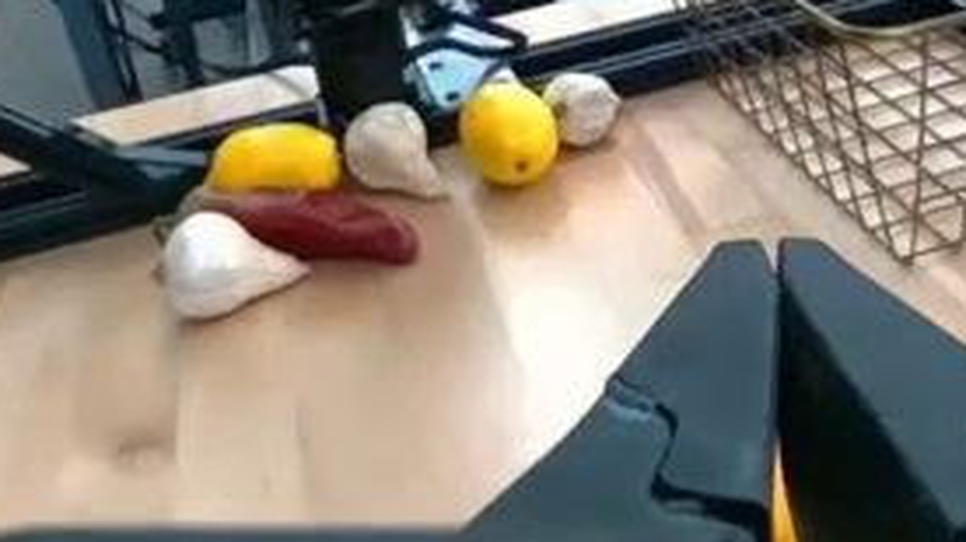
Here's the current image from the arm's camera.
[request] What is the camera-frame offset (left/right, up/down, forward/back) of the red pepper @ (320, 225) relative to the yellow lemon @ (505, 127)? Roughly is fine.
[reply] 86 mm to the left, 48 mm down and 44 mm back
[request] Is the yellow lemon @ (505, 127) narrow enough to grasp if the fingers open to 33 mm?
[reply] nope
[request] How should the whitish garlic bulb @ (383, 145) be displaced, using the camera's left/right, up/down and forward/back directions, so that it sits where the yellow lemon @ (505, 127) is? Roughly is fine.
[reply] 69 mm to the right, 10 mm up and 15 mm back
